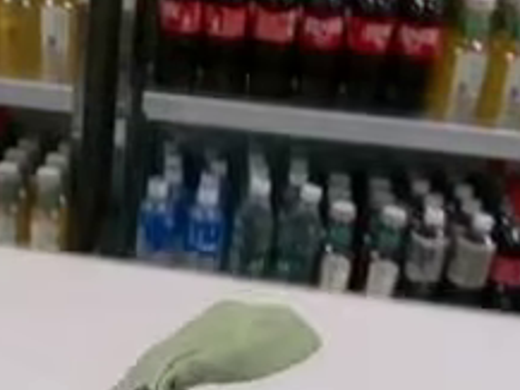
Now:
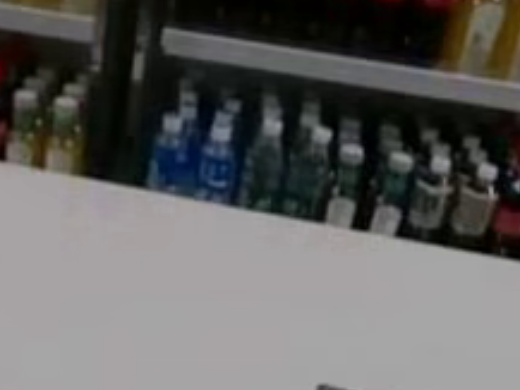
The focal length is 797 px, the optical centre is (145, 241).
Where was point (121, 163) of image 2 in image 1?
[107, 231]
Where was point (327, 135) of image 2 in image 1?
[316, 192]
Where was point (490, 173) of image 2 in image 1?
[485, 222]
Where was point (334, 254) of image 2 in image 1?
[330, 319]
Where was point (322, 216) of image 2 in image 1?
[315, 277]
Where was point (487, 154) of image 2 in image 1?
[481, 203]
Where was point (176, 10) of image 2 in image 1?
[155, 75]
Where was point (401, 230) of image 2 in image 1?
[399, 286]
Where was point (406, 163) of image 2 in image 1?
[399, 217]
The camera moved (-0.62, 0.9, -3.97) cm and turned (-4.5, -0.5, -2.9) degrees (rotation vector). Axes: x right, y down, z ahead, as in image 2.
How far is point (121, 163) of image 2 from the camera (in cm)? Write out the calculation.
In image 1: (107, 231)
Lens distortion: small
Corrected for the turn = (107, 231) rotated by (4.5, 0.5, 2.9) degrees = (116, 166)
Parallax in x = 116 - 121 = -5 px, too small to triangulate
Depth by eye ≈ 133.0 cm
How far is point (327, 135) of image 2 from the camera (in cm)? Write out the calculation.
In image 1: (316, 192)
Lens distortion: small
Corrected for the turn = (316, 192) rotated by (4.5, 0.5, 2.9) degrees = (328, 138)
Parallax in y = 138 - 135 = 3 px, too small to triangulate
Depth by eye ≈ 128.8 cm
